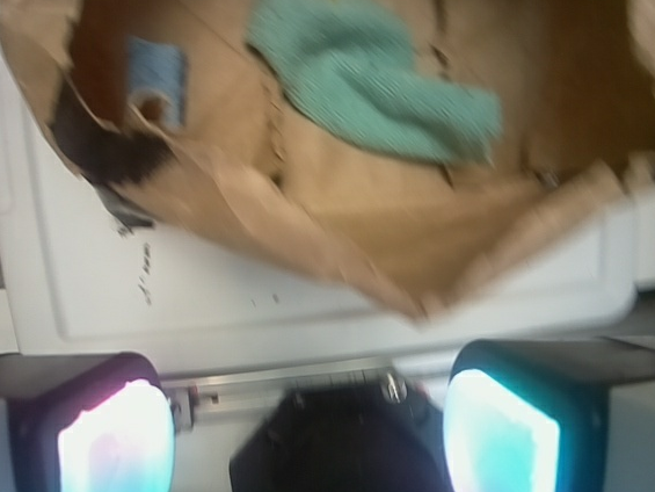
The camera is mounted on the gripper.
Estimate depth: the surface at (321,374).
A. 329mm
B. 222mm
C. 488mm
B

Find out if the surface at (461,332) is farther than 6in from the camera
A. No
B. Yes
B

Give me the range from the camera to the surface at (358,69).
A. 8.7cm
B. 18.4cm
B

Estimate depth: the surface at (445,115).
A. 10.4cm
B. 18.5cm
B

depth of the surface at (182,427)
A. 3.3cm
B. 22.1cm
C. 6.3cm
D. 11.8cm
B

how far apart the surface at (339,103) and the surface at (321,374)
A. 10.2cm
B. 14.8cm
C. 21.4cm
B

